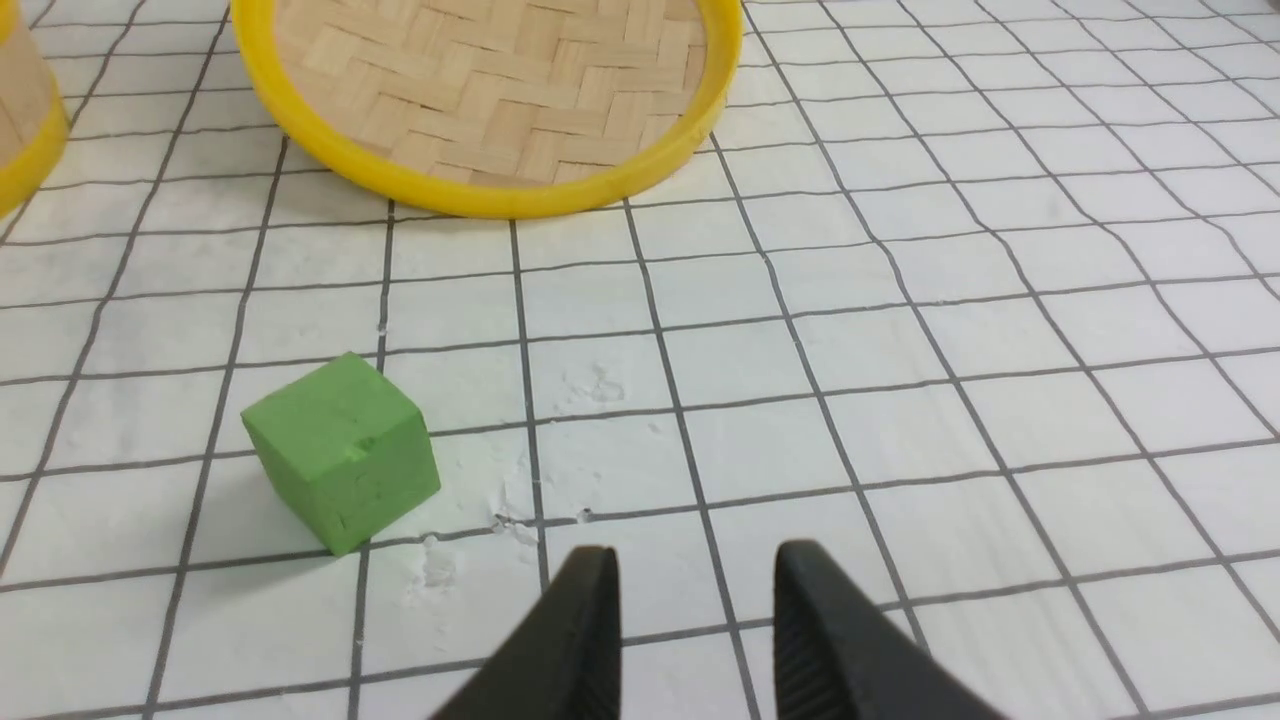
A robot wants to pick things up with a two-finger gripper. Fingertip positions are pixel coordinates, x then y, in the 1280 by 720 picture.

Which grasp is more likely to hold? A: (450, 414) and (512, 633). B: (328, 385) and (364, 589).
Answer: B

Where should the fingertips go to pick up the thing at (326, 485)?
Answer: [[235, 555], [455, 410]]

